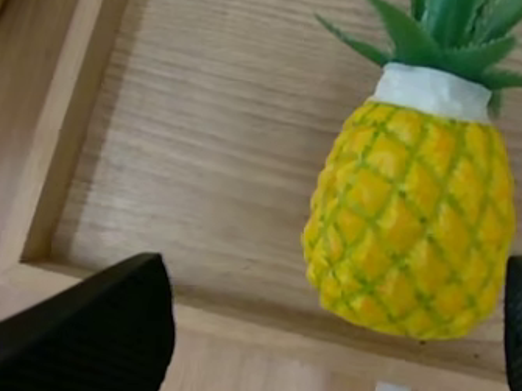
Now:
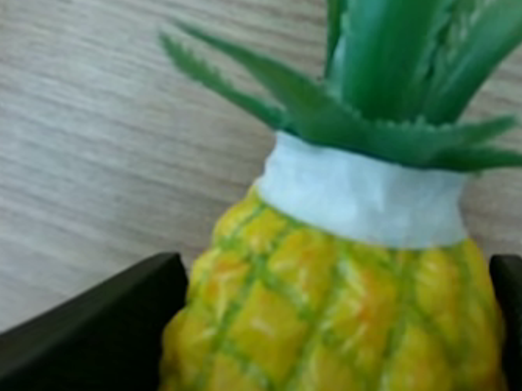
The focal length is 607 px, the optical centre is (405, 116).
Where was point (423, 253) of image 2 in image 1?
[468, 124]
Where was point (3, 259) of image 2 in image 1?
[193, 177]
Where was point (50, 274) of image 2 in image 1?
[223, 185]
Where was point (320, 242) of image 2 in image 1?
[414, 115]
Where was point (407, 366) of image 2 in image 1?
[461, 177]
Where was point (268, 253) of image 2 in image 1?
[385, 121]
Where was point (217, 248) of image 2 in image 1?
[351, 128]
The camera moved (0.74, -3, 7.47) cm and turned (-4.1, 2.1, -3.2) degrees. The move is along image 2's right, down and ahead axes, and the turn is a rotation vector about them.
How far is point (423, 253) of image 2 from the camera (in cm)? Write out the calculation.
In image 1: (468, 124)
Lens distortion: small
With the camera's turn undone = (468, 124) rotated by (4.1, -2.1, 3.2) degrees = (446, 83)
Disparity in y = 83 - 253 = -170 px
Pixels from centre = 83 - 116 = -33 px
Depth = (focal length · move down - pixels from centre · move ahead) / disparity = (607 · (-3) - (-33) · 7.47) / (-170) = (-1821 - (-246.51)) / (-170) = -1574.49 / (-170) = 9.3 cm
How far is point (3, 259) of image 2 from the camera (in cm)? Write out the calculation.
In image 1: (193, 177)
Lens distortion: too large to triangulate
Estimated depth ≈ 13.3 cm
